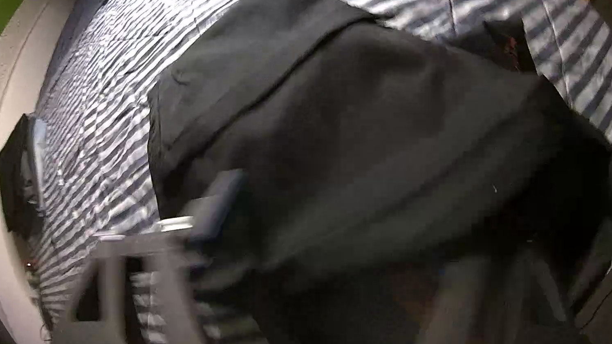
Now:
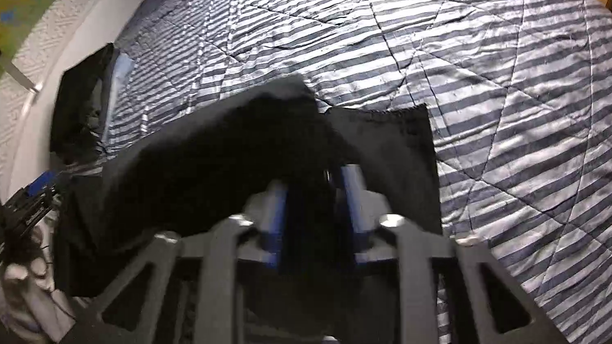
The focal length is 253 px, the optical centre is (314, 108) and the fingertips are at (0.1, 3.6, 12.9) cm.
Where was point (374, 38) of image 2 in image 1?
[191, 33]
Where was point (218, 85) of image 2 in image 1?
[94, 123]
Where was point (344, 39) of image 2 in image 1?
[169, 45]
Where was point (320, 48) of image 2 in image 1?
[153, 61]
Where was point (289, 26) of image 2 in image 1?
[134, 49]
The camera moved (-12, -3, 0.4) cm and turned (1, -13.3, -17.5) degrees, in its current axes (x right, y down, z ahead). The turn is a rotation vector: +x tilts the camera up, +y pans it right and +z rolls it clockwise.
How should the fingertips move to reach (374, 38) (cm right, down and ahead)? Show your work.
Same point in image 1: (191, 33)
Lens distortion: too large to triangulate
Depth by eye ≈ 28.2 cm
Right of the camera ≈ 7.0 cm
Down from the camera ≈ -8.2 cm
From the fingertips = (right, down, depth) - fingertips = (7.0, -8.2, 28.2) - (0.1, 3.6, 12.9) = (6.9, -11.8, 15.3) cm
Between the fingers? no
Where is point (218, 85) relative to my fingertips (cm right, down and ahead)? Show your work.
Same point in image 1: (94, 123)
Lens distortion: too large to triangulate
Depth by eye ≈ 34.4 cm
Right of the camera ≈ -13.9 cm
Down from the camera ≈ -3.3 cm
From the fingertips = (right, down, depth) - fingertips = (-13.9, -3.3, 34.4) - (0.1, 3.6, 12.9) = (-14.0, -6.9, 21.5) cm
Between the fingers? no
